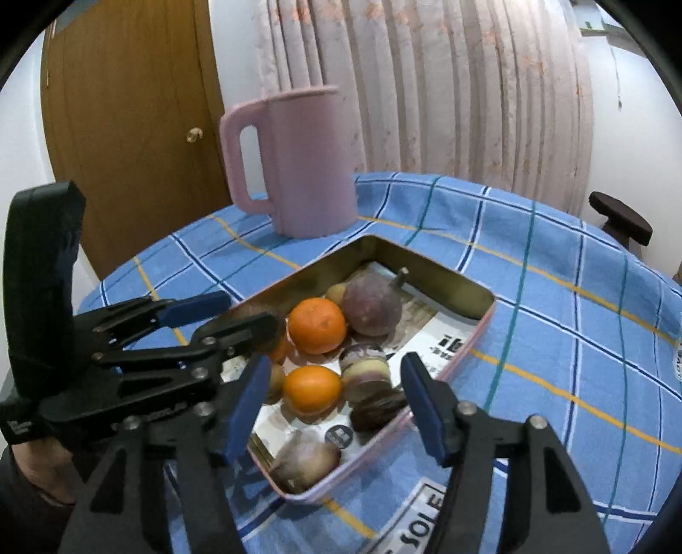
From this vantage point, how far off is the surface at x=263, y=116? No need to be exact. around 27 cm
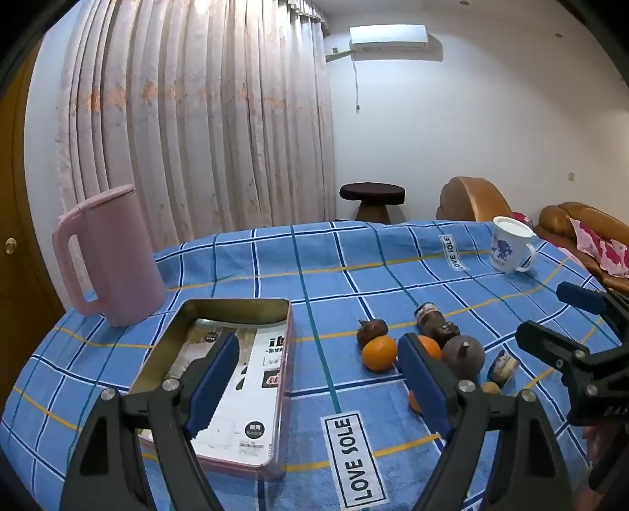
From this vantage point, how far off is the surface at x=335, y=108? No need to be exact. around 220 cm
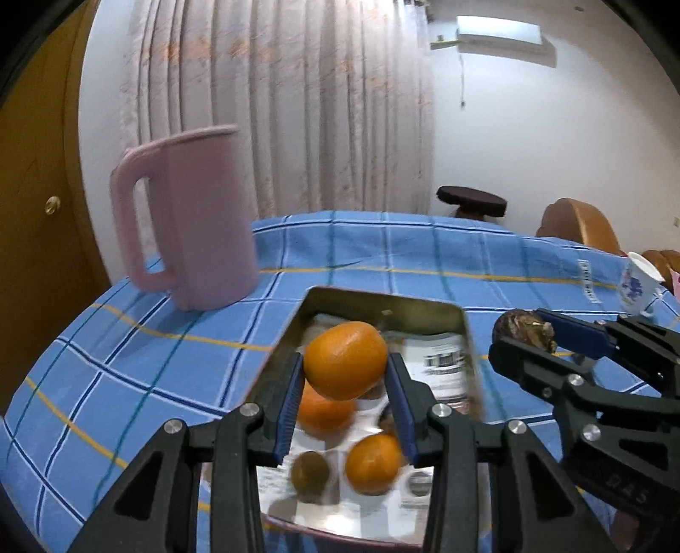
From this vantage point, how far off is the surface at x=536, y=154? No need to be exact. around 169 cm
